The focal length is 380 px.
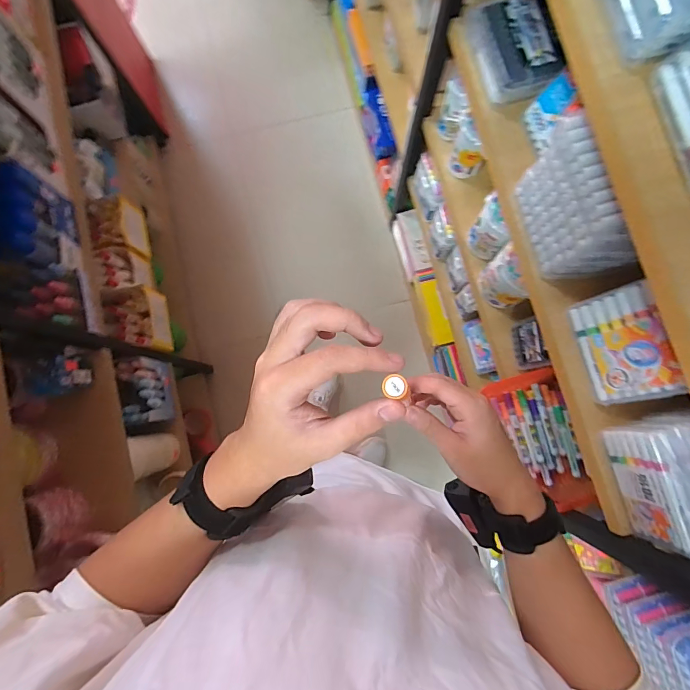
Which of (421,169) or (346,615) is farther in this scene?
(421,169)

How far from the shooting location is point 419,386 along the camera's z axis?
0.335m

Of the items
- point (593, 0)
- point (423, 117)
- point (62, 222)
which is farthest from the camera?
point (423, 117)

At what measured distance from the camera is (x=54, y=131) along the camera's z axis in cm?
79.4

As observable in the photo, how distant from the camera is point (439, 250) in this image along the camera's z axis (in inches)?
41.19

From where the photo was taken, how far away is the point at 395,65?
104.5 cm

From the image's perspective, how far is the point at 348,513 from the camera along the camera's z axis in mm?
349

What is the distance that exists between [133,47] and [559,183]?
155.0cm

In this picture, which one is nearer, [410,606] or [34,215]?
[410,606]

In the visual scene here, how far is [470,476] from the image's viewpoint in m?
0.329

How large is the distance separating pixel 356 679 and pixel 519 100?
2.396 feet

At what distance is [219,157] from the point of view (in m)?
1.508

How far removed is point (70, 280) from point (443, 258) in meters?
0.854

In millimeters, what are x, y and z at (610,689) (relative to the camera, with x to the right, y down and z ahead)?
(207, 269, 287)

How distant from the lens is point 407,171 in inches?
42.27

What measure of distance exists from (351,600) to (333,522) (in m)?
0.092

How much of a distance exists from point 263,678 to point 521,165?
0.691 metres

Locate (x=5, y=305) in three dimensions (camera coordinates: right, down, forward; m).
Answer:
(-0.585, -0.066, 0.677)

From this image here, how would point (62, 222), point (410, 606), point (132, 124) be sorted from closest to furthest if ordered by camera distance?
point (410, 606)
point (62, 222)
point (132, 124)

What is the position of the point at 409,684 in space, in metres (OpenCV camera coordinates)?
(0.034, 0.177, 0.194)

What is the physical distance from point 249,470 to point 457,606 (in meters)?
0.188

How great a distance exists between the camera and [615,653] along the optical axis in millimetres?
302

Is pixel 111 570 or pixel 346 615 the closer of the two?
pixel 346 615
